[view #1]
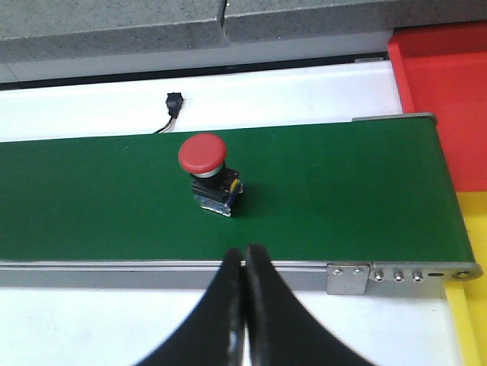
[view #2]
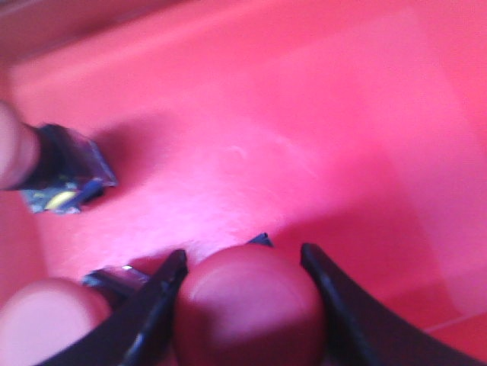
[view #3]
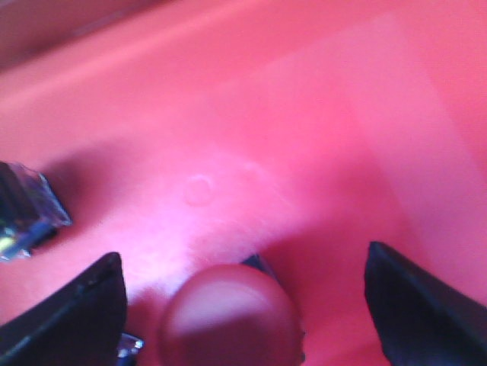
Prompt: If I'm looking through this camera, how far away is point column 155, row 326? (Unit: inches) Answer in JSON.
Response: {"estimate_in": 6.6}

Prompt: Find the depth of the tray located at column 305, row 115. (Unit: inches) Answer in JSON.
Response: {"estimate_in": 7.1}

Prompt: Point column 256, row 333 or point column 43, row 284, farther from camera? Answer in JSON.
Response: {"estimate": "point column 43, row 284"}

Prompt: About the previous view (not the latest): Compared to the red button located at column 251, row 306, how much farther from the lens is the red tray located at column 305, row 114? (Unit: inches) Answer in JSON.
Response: {"estimate_in": 4.4}

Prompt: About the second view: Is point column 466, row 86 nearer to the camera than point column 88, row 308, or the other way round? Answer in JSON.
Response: {"estimate": "point column 88, row 308"}

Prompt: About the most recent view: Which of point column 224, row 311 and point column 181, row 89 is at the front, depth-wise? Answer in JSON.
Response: {"estimate": "point column 224, row 311"}

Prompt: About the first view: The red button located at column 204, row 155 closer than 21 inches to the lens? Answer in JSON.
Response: {"estimate": true}

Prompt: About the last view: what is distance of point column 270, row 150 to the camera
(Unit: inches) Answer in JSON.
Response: {"estimate_in": 7.0}

